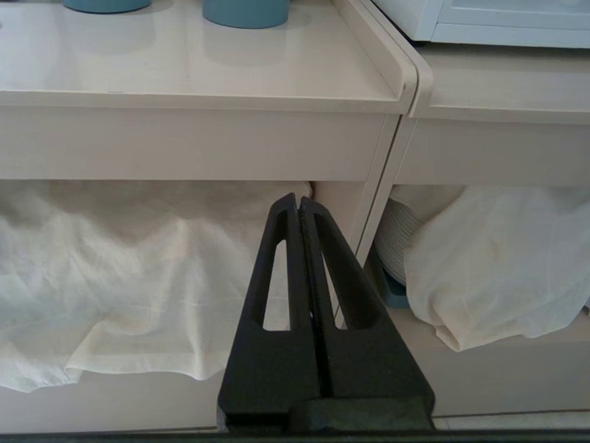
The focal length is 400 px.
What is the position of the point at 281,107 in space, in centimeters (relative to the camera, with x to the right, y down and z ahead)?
(-1.4, -11.1, 38.8)

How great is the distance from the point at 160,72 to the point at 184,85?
0.125 ft

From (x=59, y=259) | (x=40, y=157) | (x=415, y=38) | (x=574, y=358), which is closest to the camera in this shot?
(x=40, y=157)

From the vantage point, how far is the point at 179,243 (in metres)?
0.643

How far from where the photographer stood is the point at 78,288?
26.10 inches

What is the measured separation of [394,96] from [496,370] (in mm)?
745

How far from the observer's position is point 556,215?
70.9cm

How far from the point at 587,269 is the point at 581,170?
0.366 metres

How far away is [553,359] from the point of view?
88.8 cm

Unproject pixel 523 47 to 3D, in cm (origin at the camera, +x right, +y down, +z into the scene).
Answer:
(30.0, -23.0, 55.1)

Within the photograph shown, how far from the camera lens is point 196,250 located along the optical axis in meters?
0.651

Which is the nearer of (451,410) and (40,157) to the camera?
(40,157)

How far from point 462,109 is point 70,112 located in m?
0.380

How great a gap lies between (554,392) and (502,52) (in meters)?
0.902

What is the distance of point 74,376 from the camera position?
67.7 centimetres

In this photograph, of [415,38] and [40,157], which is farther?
[415,38]

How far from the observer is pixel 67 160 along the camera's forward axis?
397 mm

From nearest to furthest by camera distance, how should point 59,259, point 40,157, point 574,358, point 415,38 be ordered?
point 40,157 < point 415,38 < point 59,259 < point 574,358

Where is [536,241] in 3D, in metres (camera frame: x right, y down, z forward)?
(0.424, 0.035, 0.735)

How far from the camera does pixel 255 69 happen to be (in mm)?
422

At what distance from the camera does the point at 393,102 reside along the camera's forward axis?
40.0cm

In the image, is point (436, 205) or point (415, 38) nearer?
point (415, 38)

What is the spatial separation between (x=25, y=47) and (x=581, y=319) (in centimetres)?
107.8
